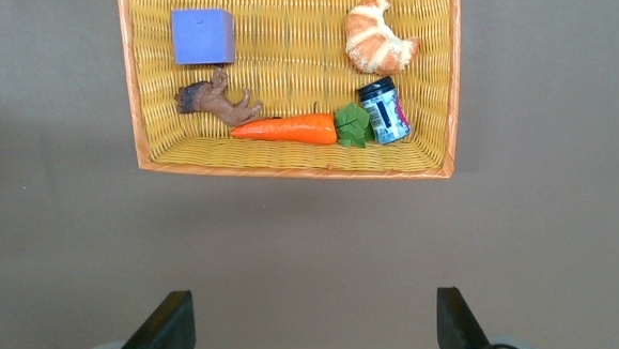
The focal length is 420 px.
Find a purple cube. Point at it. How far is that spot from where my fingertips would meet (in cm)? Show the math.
Where the fingertips would meet: at (317, 294), depth ≈ 16.4 cm
Purple cube: at (203, 30), depth ≈ 48.1 cm
Ahead = object depth - fingertip depth = 48.1 - 16.4 = 31.7 cm
Right of the fingertips ≈ -15.4 cm
Down from the fingertips ≈ -19.2 cm
Distance = √(ahead² + right² + down²) = √(31.7² + (-15.4)² + (-19.2)²) = 40.1 cm
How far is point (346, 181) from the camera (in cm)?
57.3
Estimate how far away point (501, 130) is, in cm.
56.1
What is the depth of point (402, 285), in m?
0.598
